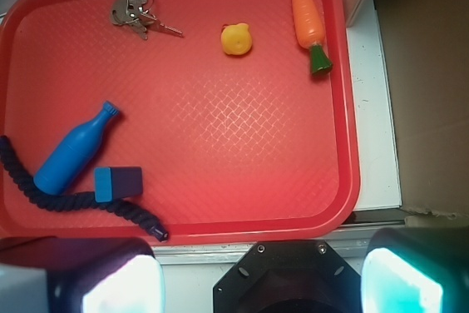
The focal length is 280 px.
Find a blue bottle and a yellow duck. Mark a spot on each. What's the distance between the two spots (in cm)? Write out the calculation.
Blue bottle: at (76, 151), depth ~ 27.4 cm
Yellow duck: at (236, 39), depth ~ 28.6 cm
Gap across the image ~ 20.2 cm
Depth gap = 28.6 - 27.4 = 1.2 cm
Total distance = sqrt(gap across the image**2 + depth gap**2) = sqrt(20.2**2 + 1.2**2) = 20.2 cm
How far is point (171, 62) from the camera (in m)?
0.30
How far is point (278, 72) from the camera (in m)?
0.30
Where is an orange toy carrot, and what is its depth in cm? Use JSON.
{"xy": [308, 18], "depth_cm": 27.6}
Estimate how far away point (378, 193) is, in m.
0.29
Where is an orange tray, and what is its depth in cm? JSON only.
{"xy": [249, 160], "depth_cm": 28.9}
